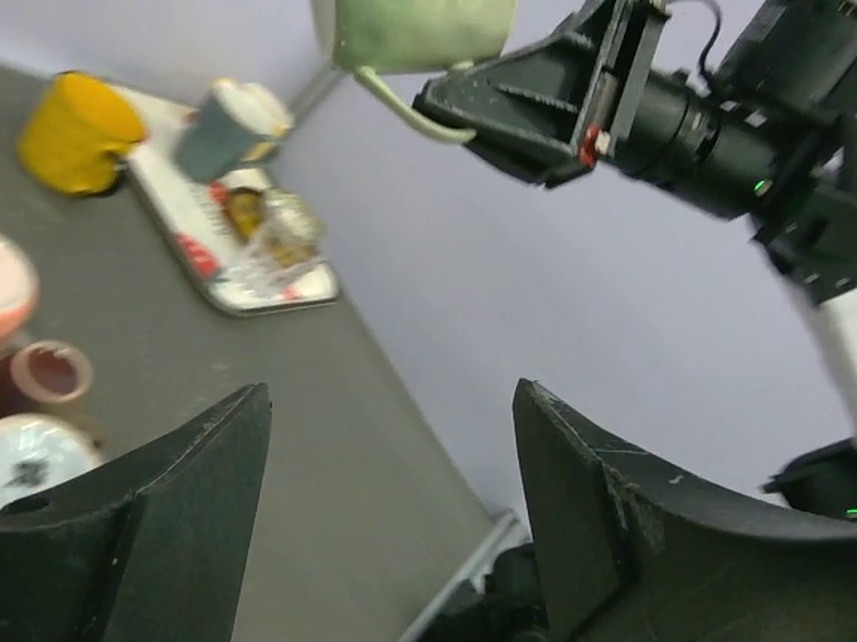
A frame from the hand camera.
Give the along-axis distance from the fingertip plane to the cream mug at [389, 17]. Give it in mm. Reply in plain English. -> The axial distance from the jaws to the cream mug at [389, 17] is 202mm.
